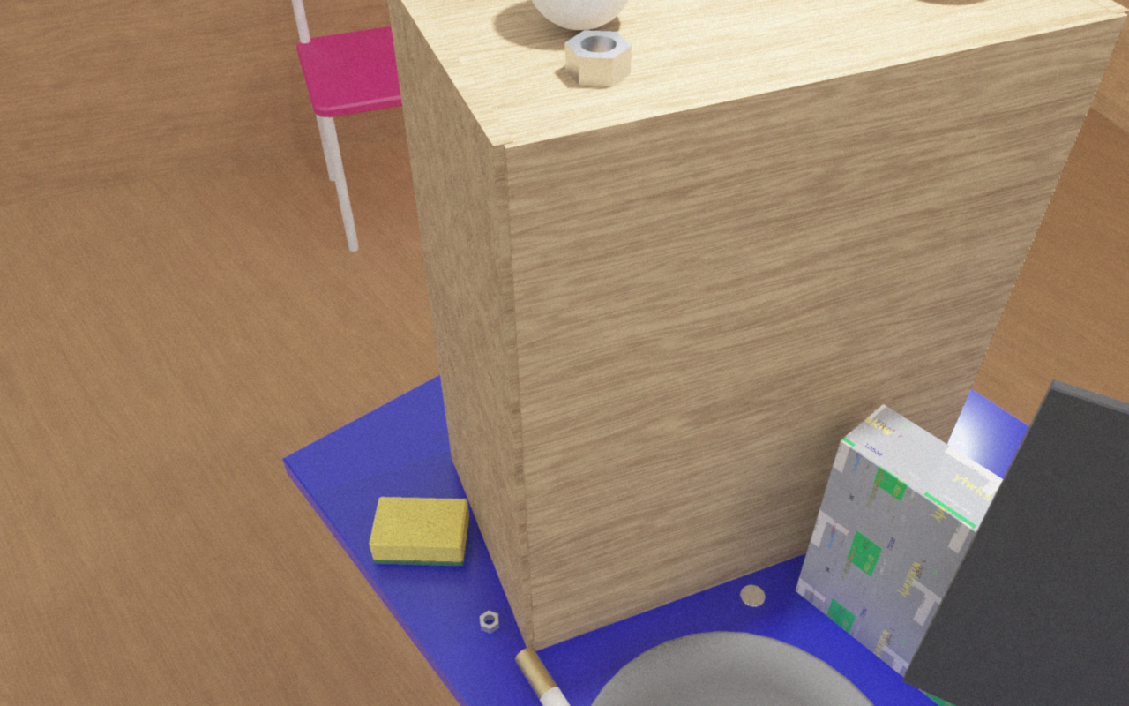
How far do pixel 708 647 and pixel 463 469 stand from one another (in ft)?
0.938

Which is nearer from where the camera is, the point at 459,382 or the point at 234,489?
the point at 459,382

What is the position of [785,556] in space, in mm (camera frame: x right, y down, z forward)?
(208, 192, 891)

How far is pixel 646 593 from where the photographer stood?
838 mm

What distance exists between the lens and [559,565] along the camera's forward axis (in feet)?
2.473

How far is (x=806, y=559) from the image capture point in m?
0.835

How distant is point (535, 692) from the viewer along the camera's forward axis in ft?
2.604

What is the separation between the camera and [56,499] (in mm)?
2093

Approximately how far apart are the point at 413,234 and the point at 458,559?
200.2 centimetres

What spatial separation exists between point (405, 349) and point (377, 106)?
63.4 cm

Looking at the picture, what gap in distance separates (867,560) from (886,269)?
0.836ft

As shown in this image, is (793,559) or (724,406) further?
(793,559)

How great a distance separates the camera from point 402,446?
1.002m

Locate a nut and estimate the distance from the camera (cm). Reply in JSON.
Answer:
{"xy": [598, 58], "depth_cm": 51.1}

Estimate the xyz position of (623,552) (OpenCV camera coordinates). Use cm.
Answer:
(4.8, 16.4, 77.7)

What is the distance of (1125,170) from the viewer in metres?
2.996

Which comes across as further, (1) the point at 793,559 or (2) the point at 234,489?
(2) the point at 234,489

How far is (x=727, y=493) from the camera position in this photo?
777mm
